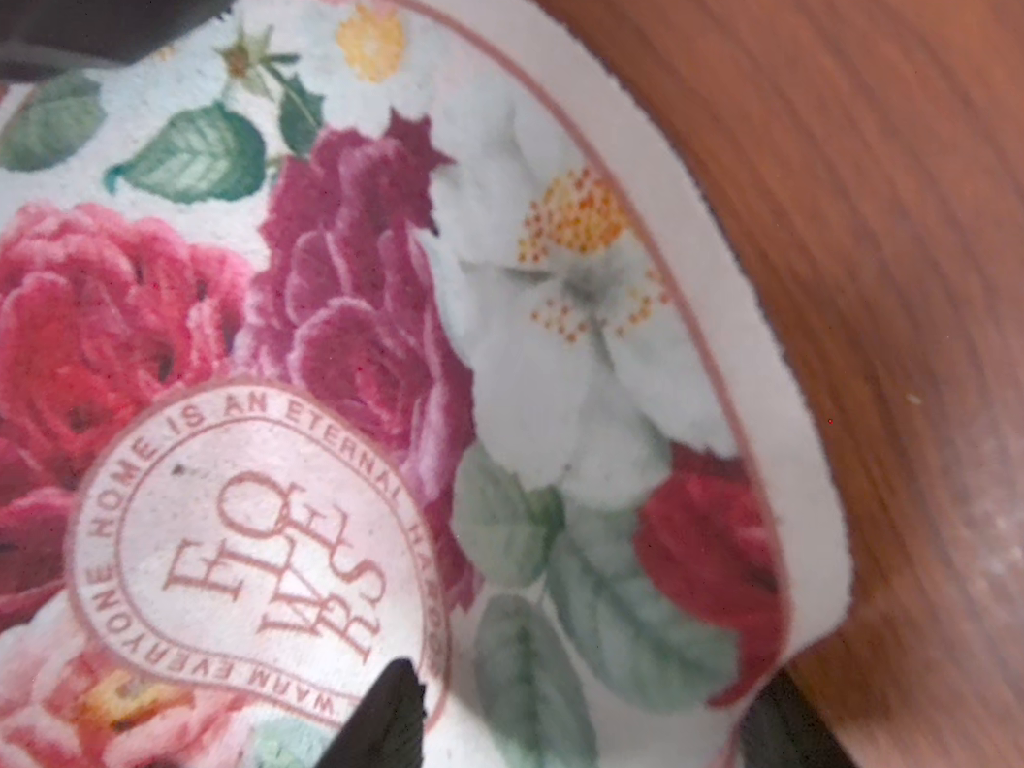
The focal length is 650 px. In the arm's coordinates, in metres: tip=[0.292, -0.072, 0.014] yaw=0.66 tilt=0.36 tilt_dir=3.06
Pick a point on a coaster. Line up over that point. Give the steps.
Coaster: at (328, 377)
Going straight down, the gripper lands at: (591, 700)
Error right in the picture ≈ -0.042 m
Error up in the picture ≈ 0.041 m
Picture right, in the arm's axes = (cos(yaw), sin(yaw)) = (cos(0.66), sin(0.66)) = (0.790, 0.613)
Picture up, in the arm's axes = (-sin(yaw), cos(yaw)) = (-0.613, 0.790)
Move = error right · picture right + error up · picture up = -0.042 · (0.790, 0.613) + 0.041 · (-0.613, 0.790) = (-0.058, 0.007) m
New position = tip + move = (0.292, -0.072) + (-0.058, 0.007) = (0.234, -0.065) m
Length of the move = √((-0.058)² + 0.007²) = 0.058 m
Lined up before the move (within 0.02 m)? 0.058 ≥ 0.02, so no
